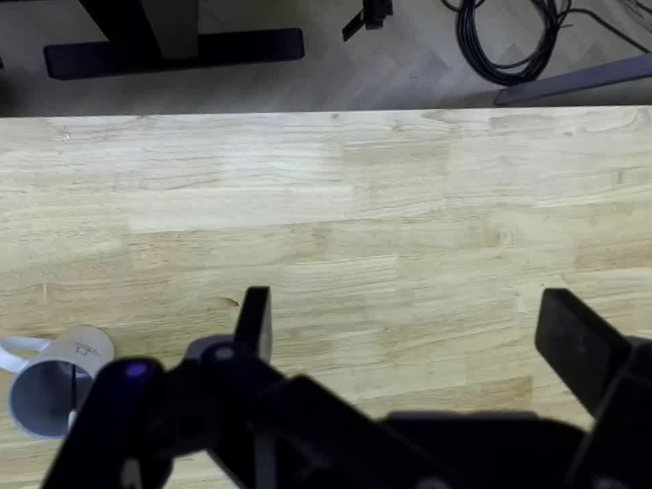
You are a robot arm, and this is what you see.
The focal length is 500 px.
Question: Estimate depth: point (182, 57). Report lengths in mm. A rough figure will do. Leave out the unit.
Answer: 1151

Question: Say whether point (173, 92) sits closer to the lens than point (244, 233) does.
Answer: No.

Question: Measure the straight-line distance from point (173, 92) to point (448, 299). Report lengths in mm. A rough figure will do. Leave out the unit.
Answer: 920

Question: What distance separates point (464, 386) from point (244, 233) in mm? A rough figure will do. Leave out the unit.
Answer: 398

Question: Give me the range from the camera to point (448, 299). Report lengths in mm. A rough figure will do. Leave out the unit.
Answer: 710

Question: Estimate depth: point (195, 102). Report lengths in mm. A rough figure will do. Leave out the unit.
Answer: 1284

